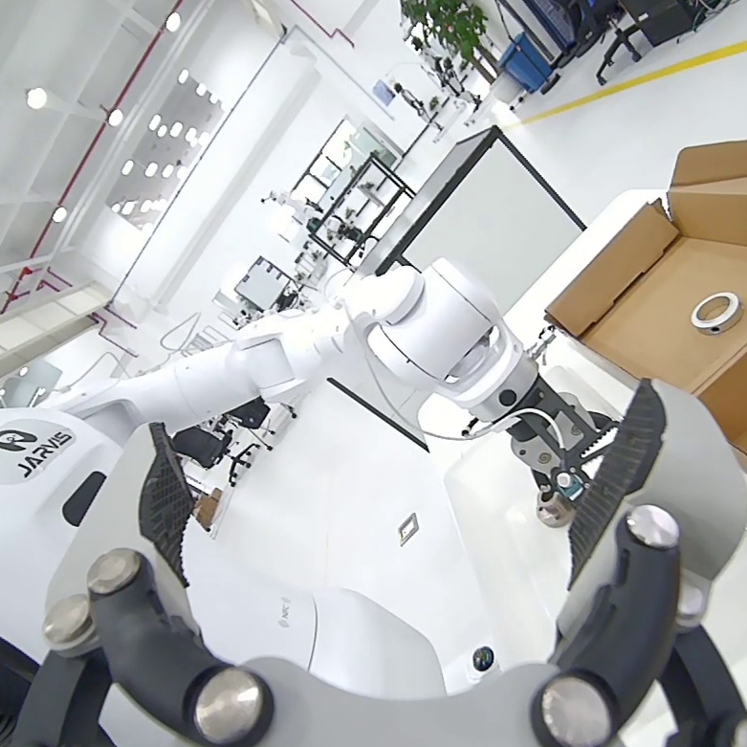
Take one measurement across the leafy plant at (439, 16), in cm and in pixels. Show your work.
Real size ~ 75.6 cm
Endpoints: (399, 2), (485, 32)
Apparent size = sqrt((485 - 399)**2 + (32 - 2)**2) = 91 px
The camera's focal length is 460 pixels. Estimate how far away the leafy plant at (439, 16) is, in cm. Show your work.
Depth = focal length * real size / apparent size = 460 * 75.6 / 91 = 382.2 cm
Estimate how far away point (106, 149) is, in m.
5.227
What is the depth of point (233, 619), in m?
0.431
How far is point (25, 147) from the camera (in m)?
4.394
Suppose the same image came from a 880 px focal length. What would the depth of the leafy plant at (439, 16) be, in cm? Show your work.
Depth = focal length * real size / apparent size = 880 * 75.6 / 91 = 731.1 cm
